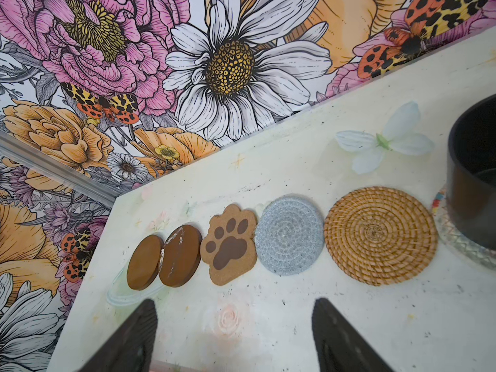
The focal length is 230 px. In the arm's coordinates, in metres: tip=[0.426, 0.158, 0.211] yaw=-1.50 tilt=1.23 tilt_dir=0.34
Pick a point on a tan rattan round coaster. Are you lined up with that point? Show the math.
Tan rattan round coaster: at (380, 232)
Where the gripper would land if lowered straight down: (354, 345)
Error right in the image: about 0.059 m
Error up in the image: about 0.094 m
Image right, in the arm's axes = (cos(yaw), sin(yaw)) = (cos(-1.50), sin(-1.50)) = (0.071, -0.997)
Image up, in the arm's axes = (-sin(yaw), cos(yaw)) = (0.997, 0.071)
Move = error right * image right + error up * image up = 0.059 * (0.071, -0.997) + 0.094 * (0.997, 0.071) = (0.098, -0.052) m
Goal = tip + move = (0.426, 0.158) + (0.098, -0.052) = (0.524, 0.106) m
Distance to move = sqrt(0.098^2 + (-0.052)^2) = 0.111 m
Lined up (within 0.02 m)? 0.111 >= 0.02, so no
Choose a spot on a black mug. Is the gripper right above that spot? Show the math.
Black mug: at (486, 158)
Where the gripper would land if lowered straight down: (354, 345)
Error right in the image: about 0.157 m
Error up in the image: about 0.118 m
Image right, in the arm's axes = (cos(yaw), sin(yaw)) = (cos(-1.50), sin(-1.50)) = (0.071, -0.997)
Image up, in the arm's axes = (-sin(yaw), cos(yaw)) = (0.997, 0.071)
Move = error right * image right + error up * image up = 0.157 * (0.071, -0.997) + 0.118 * (0.997, 0.071) = (0.129, -0.148) m
Goal = tip + move = (0.426, 0.158) + (0.129, -0.148) = (0.555, 0.010) m
Distance to move = sqrt(0.129^2 + (-0.148)^2) = 0.196 m
Lined up (within 0.02 m)? 0.196 >= 0.02, so no
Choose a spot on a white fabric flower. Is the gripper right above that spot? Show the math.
White fabric flower: at (241, 85)
Where the gripper would land if lowered straight down: (354, 345)
Error right in the image: about -0.058 m
Error up in the image: about 0.375 m
Image right, in the arm's axes = (cos(yaw), sin(yaw)) = (cos(-1.50), sin(-1.50)) = (0.071, -0.997)
Image up, in the arm's axes = (-sin(yaw), cos(yaw)) = (0.997, 0.071)
Move = error right * image right + error up * image up = -0.058 * (0.071, -0.997) + 0.375 * (0.997, 0.071) = (0.370, 0.084) m
Goal = tip + move = (0.426, 0.158) + (0.370, 0.084) = (0.796, 0.242) m
Distance to move = sqrt(0.370^2 + 0.084^2) = 0.379 m
Lined up (within 0.02 m)? 0.379 >= 0.02, so no
